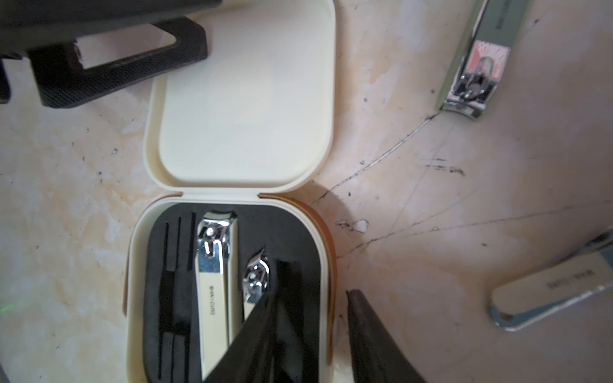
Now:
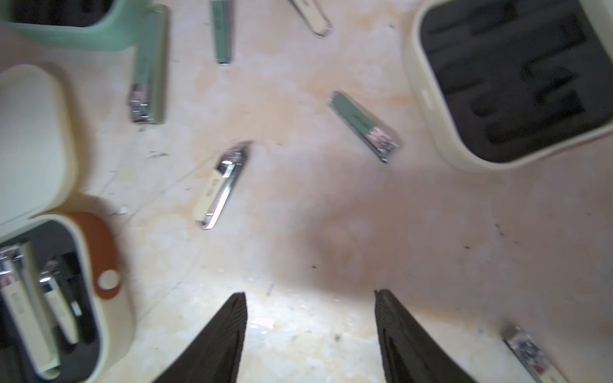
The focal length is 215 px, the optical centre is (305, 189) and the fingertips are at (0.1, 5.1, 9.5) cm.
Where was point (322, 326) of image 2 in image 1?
out of view
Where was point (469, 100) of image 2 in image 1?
out of view
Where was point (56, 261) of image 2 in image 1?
[267, 266]
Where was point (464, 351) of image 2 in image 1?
out of view
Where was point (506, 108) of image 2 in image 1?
out of view
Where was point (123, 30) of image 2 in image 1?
out of view
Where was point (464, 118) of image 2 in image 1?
out of view
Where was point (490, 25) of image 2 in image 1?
out of view
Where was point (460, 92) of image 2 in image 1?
out of view
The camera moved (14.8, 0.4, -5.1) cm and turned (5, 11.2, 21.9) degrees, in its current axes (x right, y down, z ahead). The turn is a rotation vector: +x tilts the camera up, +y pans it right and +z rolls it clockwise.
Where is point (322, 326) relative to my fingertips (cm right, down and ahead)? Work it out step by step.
Match in image 1: out of view, so can't triangulate
Depth by eye ~ 14.0 cm
Right of the camera ~ 1.1 cm
Down from the camera ~ 8.3 cm
From the fingertips = (right, down, depth) - fingertips = (1.1, 8.3, 14.0) - (0.1, 5.1, 9.5) = (1.0, 3.2, 4.5) cm
Between the fingers? no
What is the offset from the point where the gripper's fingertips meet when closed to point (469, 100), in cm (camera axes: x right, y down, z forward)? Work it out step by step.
Match in image 1: out of view, so can't triangulate
Depth by eye ~ 12.7 cm
Right of the camera ~ 9.7 cm
Down from the camera ~ -4.9 cm
From the fingertips = (right, down, depth) - fingertips = (9.7, -4.9, 12.7) - (0.1, 5.1, 9.5) = (9.6, -10.0, 3.2) cm
Between the fingers? no
